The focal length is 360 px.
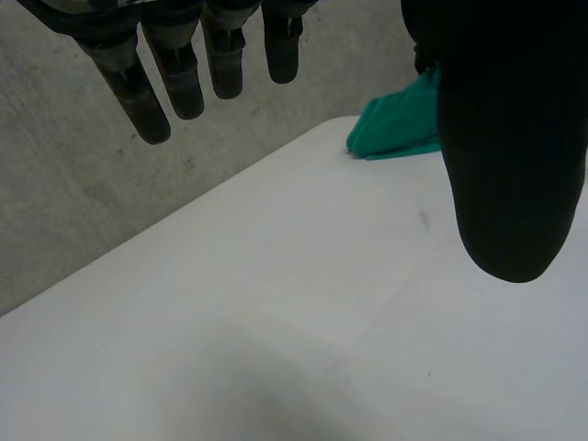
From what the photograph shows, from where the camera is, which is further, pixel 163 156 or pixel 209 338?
pixel 163 156

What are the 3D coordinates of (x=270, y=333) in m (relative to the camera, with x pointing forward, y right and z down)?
(0.341, -0.023, 0.104)

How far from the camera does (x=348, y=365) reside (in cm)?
28.4

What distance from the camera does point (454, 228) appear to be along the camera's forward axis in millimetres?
393

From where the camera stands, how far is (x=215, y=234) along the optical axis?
0.57 m

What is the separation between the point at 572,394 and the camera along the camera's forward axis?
0.710 feet

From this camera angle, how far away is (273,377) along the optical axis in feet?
0.97

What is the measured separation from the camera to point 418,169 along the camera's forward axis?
0.55 metres

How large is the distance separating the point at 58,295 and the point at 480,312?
1.987 ft

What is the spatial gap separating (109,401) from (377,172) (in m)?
0.47

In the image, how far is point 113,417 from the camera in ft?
1.02

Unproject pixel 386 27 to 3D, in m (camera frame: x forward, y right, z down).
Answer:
(1.109, 0.283, -0.609)

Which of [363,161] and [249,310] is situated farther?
[363,161]

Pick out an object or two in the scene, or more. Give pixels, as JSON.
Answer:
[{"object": "towel", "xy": [396, 130]}]

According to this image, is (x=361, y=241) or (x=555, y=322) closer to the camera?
(x=555, y=322)

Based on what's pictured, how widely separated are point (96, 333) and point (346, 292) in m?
0.31

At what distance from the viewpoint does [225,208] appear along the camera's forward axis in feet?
2.18

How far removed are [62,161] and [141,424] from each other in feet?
1.61
